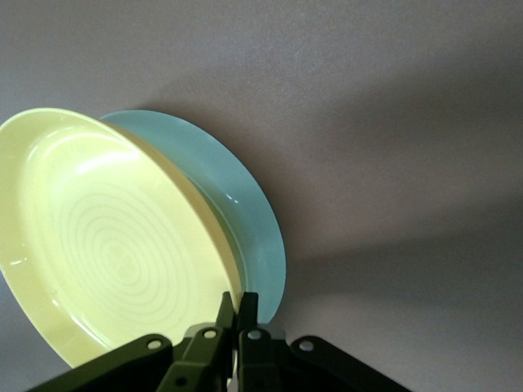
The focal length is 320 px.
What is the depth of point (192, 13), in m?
0.156
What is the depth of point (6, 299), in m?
0.330
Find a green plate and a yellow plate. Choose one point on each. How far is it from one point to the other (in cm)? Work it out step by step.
Green plate: at (238, 187), depth ≈ 17.8 cm
Yellow plate: at (105, 246), depth ≈ 18.6 cm
Gap across the image ≈ 8.6 cm
Depth gap = 18.6 - 17.8 = 0.8 cm
Straight-line distance = √(gap across the image² + depth gap²) = √(8.6² + 0.8²) = 8.6 cm
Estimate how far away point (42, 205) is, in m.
0.192
